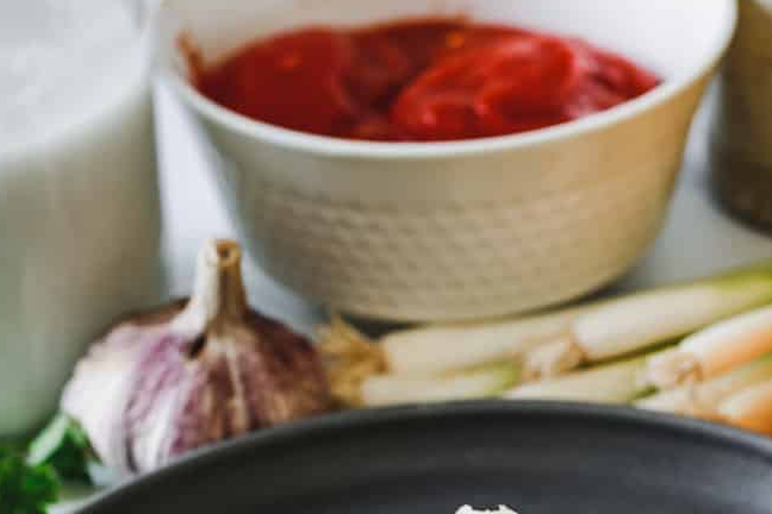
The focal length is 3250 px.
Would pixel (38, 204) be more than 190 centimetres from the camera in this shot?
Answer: no
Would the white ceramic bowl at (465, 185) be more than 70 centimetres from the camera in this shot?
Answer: yes
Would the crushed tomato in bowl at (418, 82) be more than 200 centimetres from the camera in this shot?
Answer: no
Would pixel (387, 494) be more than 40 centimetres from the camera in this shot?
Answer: yes
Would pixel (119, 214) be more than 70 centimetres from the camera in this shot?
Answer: yes
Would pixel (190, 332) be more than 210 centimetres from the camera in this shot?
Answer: no
